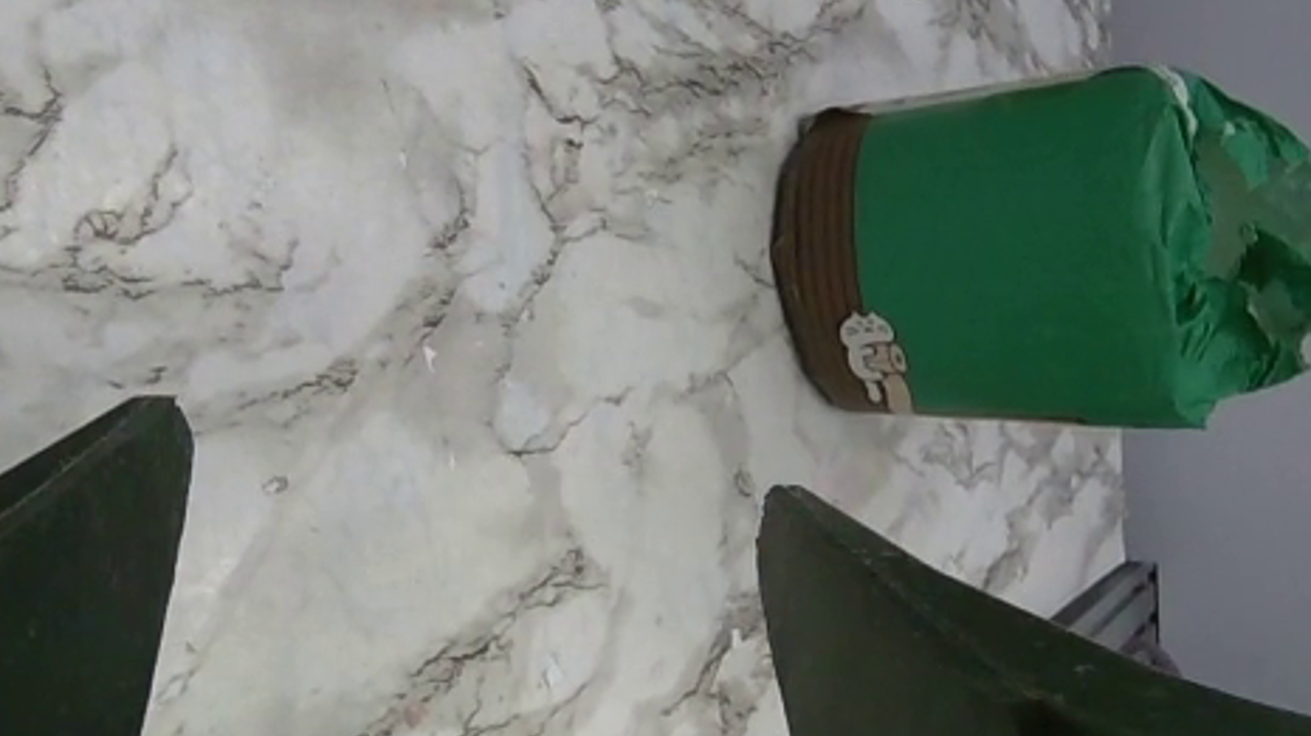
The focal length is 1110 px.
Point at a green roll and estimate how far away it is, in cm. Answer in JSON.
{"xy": [1106, 249], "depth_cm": 31.7}
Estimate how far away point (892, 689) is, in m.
0.11
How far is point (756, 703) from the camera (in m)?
0.37
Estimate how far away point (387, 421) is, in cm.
25.1
